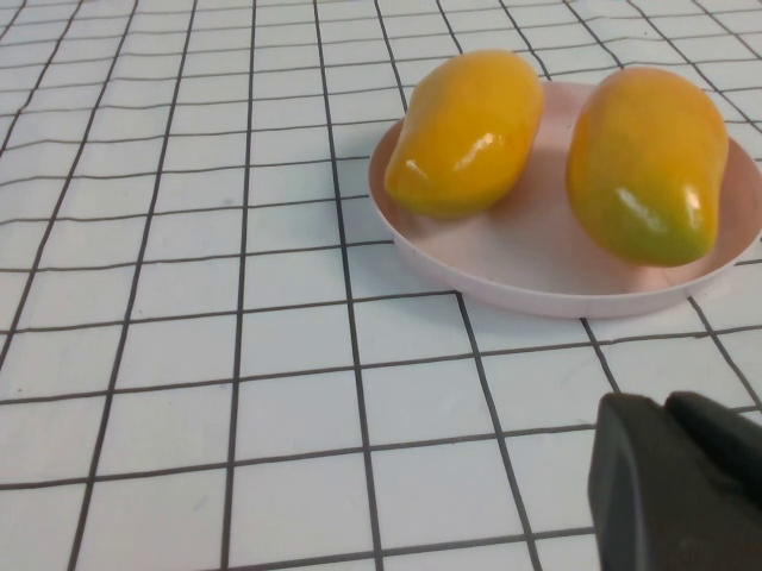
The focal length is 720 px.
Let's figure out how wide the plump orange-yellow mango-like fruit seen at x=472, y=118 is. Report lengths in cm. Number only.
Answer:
6.0
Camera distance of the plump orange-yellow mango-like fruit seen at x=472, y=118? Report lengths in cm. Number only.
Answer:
32.1
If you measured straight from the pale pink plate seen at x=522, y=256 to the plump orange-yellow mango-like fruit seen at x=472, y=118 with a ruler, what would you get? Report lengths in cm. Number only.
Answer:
6.6
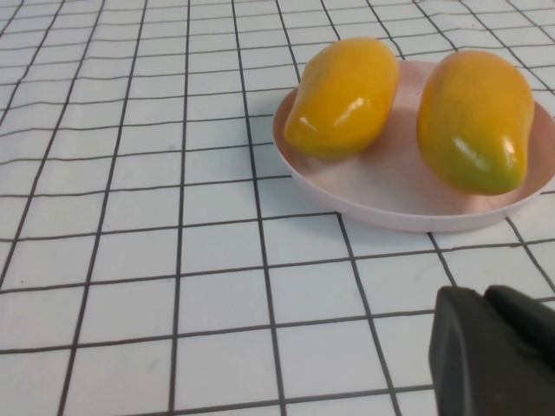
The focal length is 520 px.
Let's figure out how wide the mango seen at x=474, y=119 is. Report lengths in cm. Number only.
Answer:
6.4
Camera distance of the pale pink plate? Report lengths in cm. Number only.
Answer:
33.1
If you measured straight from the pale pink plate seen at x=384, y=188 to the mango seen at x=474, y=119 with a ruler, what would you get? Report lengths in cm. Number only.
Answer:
6.9
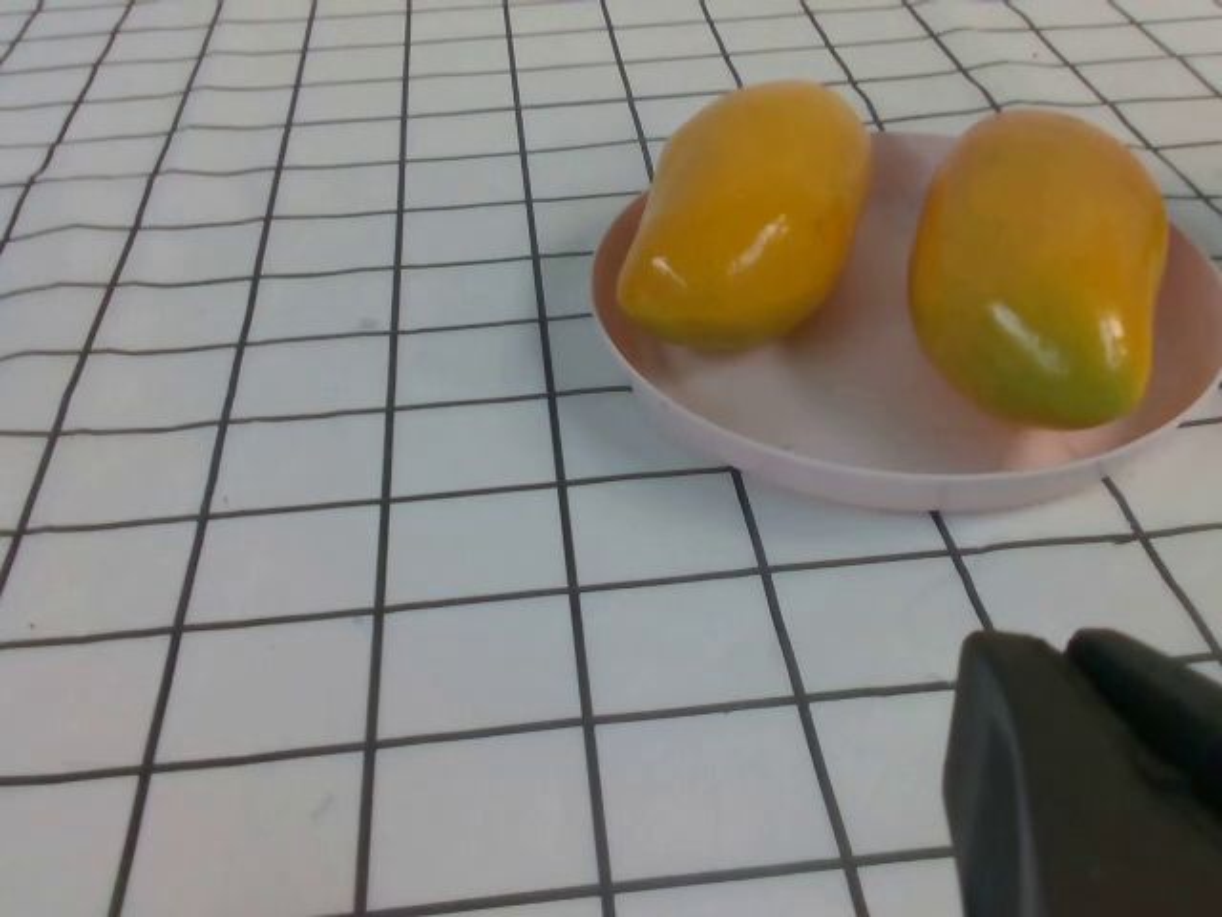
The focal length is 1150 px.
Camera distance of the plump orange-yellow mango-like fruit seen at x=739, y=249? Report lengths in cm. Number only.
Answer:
31.4
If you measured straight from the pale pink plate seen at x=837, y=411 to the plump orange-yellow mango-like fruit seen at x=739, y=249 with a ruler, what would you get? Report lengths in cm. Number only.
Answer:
5.5
